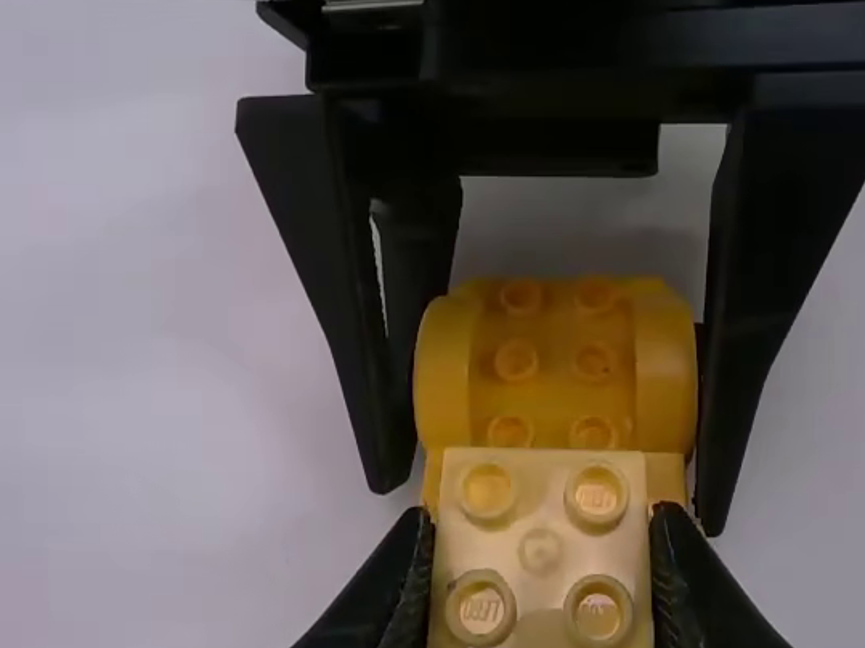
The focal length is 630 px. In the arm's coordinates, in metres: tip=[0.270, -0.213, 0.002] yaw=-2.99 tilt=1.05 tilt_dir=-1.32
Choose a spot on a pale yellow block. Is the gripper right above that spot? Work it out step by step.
Pale yellow block: at (541, 571)
Spot straight below the gripper: (527, 546)
Gap right in the image ~ 0.002 m
Gap up in the image ~ -0.005 m
Image right, in the arm's axes = (cos(yaw), sin(yaw)) = (cos(-2.99), sin(-2.99)) = (-0.989, -0.151)
Image up, in the arm's axes = (-sin(yaw), cos(yaw)) = (0.151, -0.989)
Move = gap right * image right + gap up * image up = 0.002 * (-0.989, -0.151) + (-0.005) * (0.151, -0.989) = (-0.003, 0.005) m
Target = tip + move = (0.270, -0.213) + (-0.003, 0.005) = (0.267, -0.208) m
Distance to move = sqrt((-0.003)**2 + 0.005**2) = 0.006 m
Lined up (within 0.02 m)? 0.006 < 0.02, so yes
